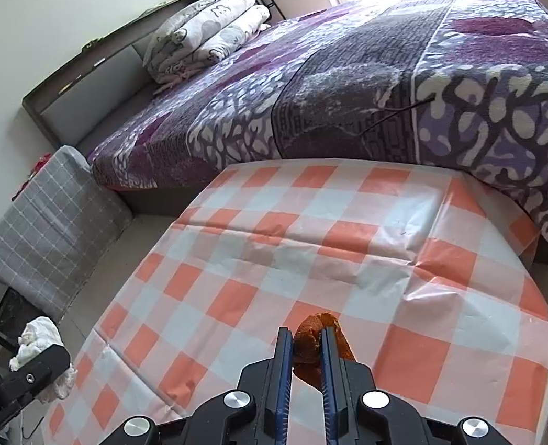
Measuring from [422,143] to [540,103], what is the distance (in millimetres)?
181

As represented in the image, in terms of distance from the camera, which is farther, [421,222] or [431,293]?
[421,222]

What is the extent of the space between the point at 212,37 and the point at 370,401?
6.088ft

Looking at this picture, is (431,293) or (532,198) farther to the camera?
(532,198)

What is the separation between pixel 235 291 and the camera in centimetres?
39.1

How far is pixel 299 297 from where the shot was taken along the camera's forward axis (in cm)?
33.5

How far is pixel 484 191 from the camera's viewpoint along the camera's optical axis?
375 millimetres

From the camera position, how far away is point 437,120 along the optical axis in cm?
38.0

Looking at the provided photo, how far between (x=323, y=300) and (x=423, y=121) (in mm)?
279

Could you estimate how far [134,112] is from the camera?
176.9cm

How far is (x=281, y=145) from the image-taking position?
581 millimetres

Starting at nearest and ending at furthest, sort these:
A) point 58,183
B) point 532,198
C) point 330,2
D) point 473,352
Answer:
point 473,352 → point 532,198 → point 58,183 → point 330,2

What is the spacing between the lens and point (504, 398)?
16.4 centimetres

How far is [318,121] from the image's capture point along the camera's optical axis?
506mm

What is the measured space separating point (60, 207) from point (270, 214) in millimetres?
1232

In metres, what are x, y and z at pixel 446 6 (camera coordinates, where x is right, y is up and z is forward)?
(0.465, 0.646, 0.677)

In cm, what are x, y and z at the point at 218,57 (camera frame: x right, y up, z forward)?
(-30.7, 87.1, 153.1)

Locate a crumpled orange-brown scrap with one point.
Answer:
(316, 325)
